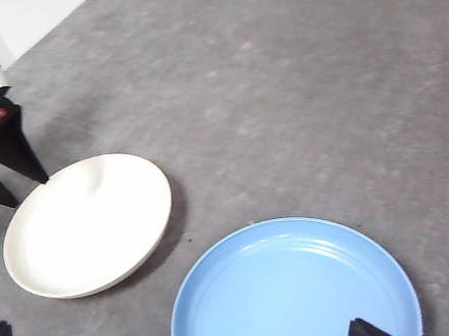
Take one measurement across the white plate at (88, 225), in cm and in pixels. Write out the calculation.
Physical span ≈ 19.8 cm
Edges: (12, 277), (165, 175)
Span in pixels = sqrt((165 - 12)^2 + (277 - 175)^2) = 184 px
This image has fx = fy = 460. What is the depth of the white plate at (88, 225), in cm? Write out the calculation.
Depth = focal length * physical span / span in pixels = 460 * 19.8 / 184 = 49.5 cm
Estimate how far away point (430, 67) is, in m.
0.535
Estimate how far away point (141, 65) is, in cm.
72.0
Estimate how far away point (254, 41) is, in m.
0.671
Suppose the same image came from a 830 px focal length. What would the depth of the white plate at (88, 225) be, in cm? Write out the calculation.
Depth = focal length * physical span / span in pixels = 830 * 19.8 / 184 = 89.3 cm
